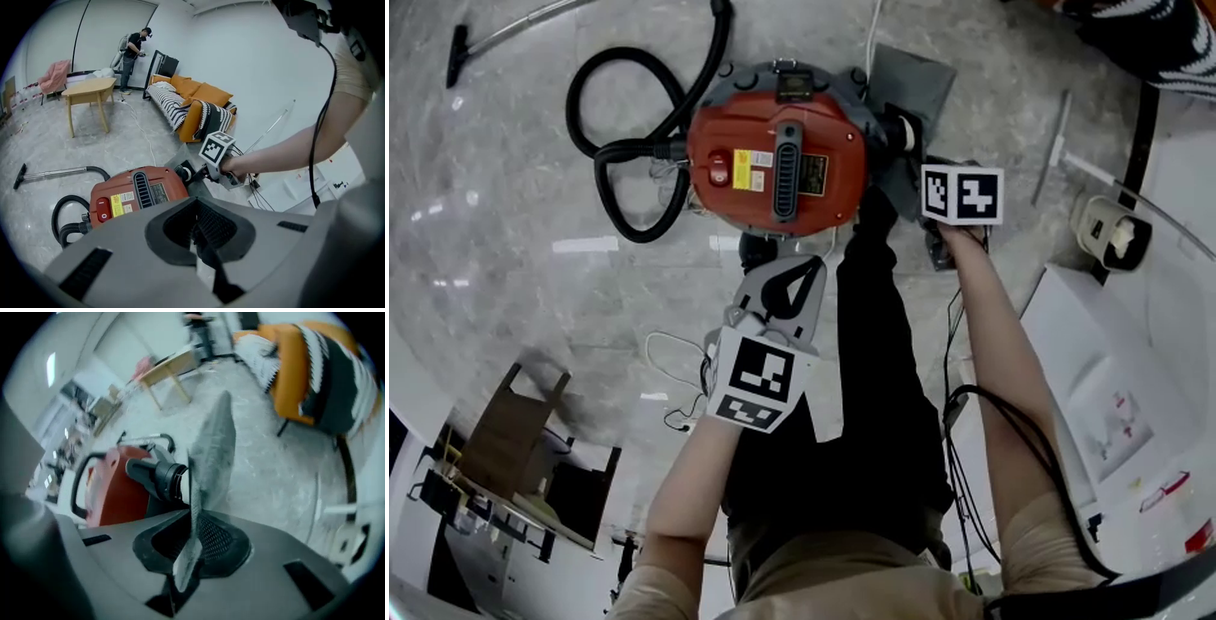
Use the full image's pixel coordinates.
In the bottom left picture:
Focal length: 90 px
### Work out which of pixel [172, 423] and pixel [143, 474] is closer to the camera.
pixel [143, 474]

### Which is further into the scene, the black outlet port at [160, 477] or pixel [156, 397]?
pixel [156, 397]

### What is the depth value of pixel [151, 468], in centimeters? Leave out the unit.
12.0

### Of pixel [197, 425] and pixel [163, 408], is the latter farther from the camera?
Yep

